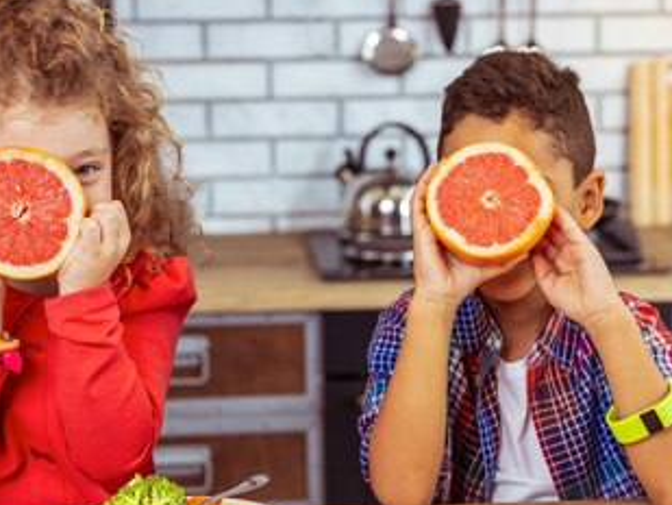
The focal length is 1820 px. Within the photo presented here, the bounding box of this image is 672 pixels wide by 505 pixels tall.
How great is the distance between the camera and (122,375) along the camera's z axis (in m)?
2.39

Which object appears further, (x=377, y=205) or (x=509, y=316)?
(x=377, y=205)

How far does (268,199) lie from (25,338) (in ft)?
6.65

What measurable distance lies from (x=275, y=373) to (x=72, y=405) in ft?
5.06

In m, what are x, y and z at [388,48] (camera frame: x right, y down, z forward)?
(0.13, -0.50, 4.48)

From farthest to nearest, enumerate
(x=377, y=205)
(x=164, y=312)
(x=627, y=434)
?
(x=377, y=205), (x=164, y=312), (x=627, y=434)

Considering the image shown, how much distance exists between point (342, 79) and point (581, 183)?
1.99m

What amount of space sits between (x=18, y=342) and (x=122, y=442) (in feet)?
0.65

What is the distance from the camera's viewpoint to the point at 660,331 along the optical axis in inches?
97.0

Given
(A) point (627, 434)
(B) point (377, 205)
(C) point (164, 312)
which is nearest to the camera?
(A) point (627, 434)

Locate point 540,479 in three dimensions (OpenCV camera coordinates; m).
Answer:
(0.28, 0.31, 2.50)

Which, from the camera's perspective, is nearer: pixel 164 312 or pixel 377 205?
pixel 164 312

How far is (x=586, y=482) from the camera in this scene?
2.49 metres

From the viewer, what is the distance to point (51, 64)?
97.9 inches

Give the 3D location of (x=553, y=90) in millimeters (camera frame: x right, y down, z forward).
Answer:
(299, -223, 2510)

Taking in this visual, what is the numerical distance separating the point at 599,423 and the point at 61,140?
2.71 ft

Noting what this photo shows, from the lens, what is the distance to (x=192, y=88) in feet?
14.7

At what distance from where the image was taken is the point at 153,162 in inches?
105

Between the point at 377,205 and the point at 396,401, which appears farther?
the point at 377,205

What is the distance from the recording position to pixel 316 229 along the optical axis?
15.0 feet

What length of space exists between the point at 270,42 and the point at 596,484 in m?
2.22

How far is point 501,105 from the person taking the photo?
2488mm

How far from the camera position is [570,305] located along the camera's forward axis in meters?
2.31
